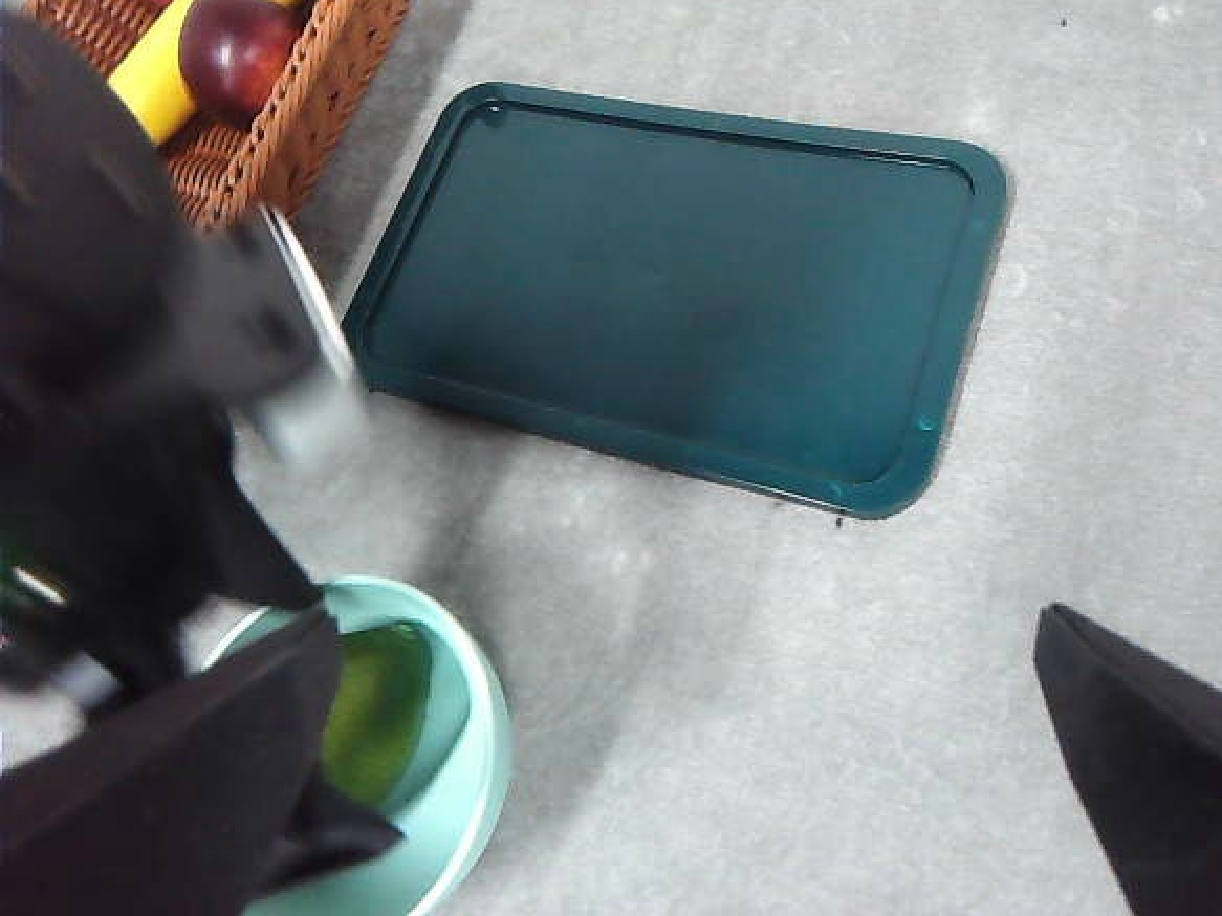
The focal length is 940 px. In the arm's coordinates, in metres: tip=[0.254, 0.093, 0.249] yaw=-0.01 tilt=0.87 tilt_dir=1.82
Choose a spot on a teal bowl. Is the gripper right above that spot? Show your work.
Teal bowl: at (449, 805)
Going straight down, the gripper lands at: (878, 787)
Error right in the picture ≈ -0.148 m
Error up in the picture ≈ -0.005 m
Picture right, in the arm's axes = (cos(yaw), sin(yaw)) = (cos(-0.01), sin(-0.01)) = (1.000, -0.010)
Picture up, in the arm's axes = (-sin(yaw), cos(yaw)) = (0.010, 1.000)
Move = error right * picture right + error up * picture up = -0.148 * (1.000, -0.010) + (-0.005) * (0.010, 1.000) = (-0.148, -0.004) m
New position = tip + move = (0.254, 0.093) + (-0.148, -0.004) = (0.106, 0.089) m
Distance to move = sqrt((-0.148)^2 + (-0.004)^2) = 0.148 m
Lined up (within 0.02 m)? 0.148 >= 0.02, so no
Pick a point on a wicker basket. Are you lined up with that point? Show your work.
Wicker basket: at (338, 66)
Going straight down, the gripper lands at: (878, 787)
Error right in the picture ≈ -0.226 m
Error up in the picture ≈ 0.324 m
Picture right, in the arm's axes = (cos(yaw), sin(yaw)) = (cos(-0.01), sin(-0.01)) = (1.000, -0.010)
Picture up, in the arm's axes = (-sin(yaw), cos(yaw)) = (0.010, 1.000)
Move = error right * picture right + error up * picture up = -0.226 * (1.000, -0.010) + 0.324 * (0.010, 1.000) = (-0.223, 0.326) m
New position = tip + move = (0.254, 0.093) + (-0.223, 0.326) = (0.031, 0.419) m
Distance to move = sqrt((-0.223)^2 + 0.326^2) = 0.395 m
Lined up (within 0.02 m)? 0.395 >= 0.02, so no
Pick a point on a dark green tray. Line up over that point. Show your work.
Dark green tray: at (728, 298)
Going straight down, the gripper lands at: (878, 787)
Error right in the picture ≈ -0.045 m
Error up in the picture ≈ 0.191 m
Picture right, in the arm's axes = (cos(yaw), sin(yaw)) = (cos(-0.01), sin(-0.01)) = (1.000, -0.010)
Picture up, in the arm's axes = (-sin(yaw), cos(yaw)) = (0.010, 1.000)
Move = error right * picture right + error up * picture up = -0.045 * (1.000, -0.010) + 0.191 * (0.010, 1.000) = (-0.043, 0.191) m
New position = tip + move = (0.254, 0.093) + (-0.043, 0.191) = (0.211, 0.284) m
Distance to move = sqrt((-0.043)^2 + 0.191^2) = 0.196 m
Lined up before the move (within 0.02 m)? 0.196 >= 0.02, so no
